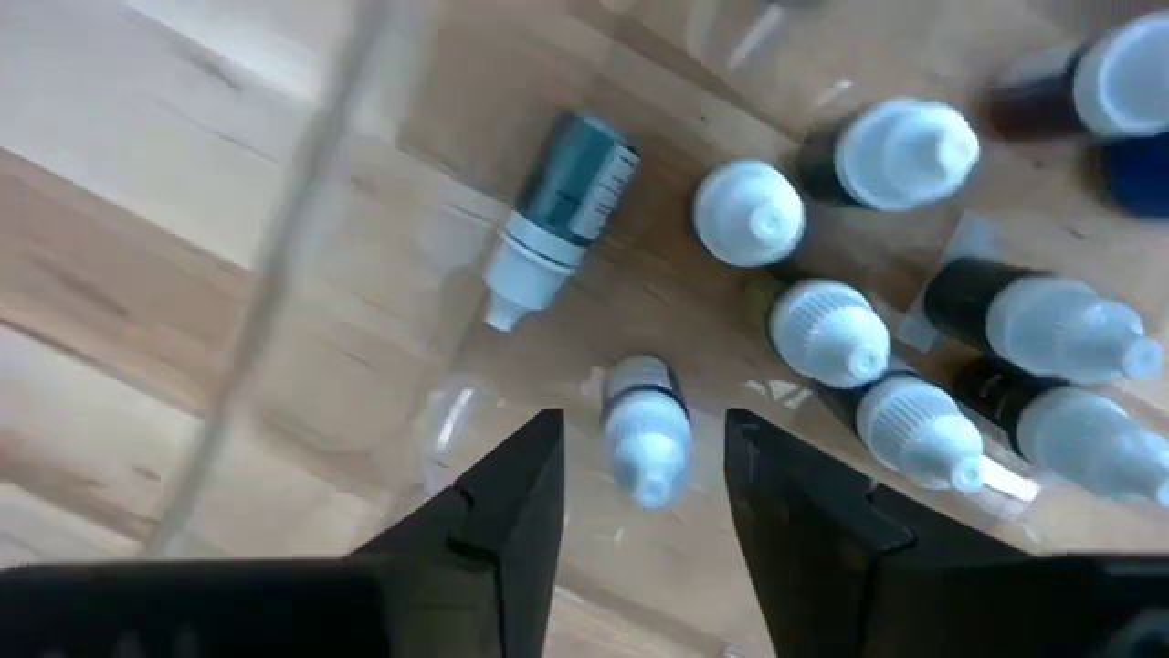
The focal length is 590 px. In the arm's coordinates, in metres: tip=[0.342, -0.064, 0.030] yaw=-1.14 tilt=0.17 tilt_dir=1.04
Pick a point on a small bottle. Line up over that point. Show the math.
Small bottle: at (643, 424)
Where the gripper would land: (650, 431)
Error right in the image ≈ -0.001 m
Error up in the image ≈ 0.003 m
Image right, in the arm's axes = (cos(yaw), sin(yaw)) = (cos(-1.14), sin(-1.14)) = (0.418, -0.909)
Image up, in the arm's axes = (-sin(yaw), cos(yaw)) = (0.909, 0.418)
Move = error right × image right + error up × image up = -0.001 × (0.418, -0.909) + 0.003 × (0.909, 0.418) = (0.002, 0.002) m
Goal = tip + move = (0.342, -0.064) + (0.002, 0.002) = (0.344, -0.062) m
Length of the move = √(0.002² + 0.002²) = 0.003 m
Lined up before the move (within 0.02 m)? 0.003 < 0.02, so yes
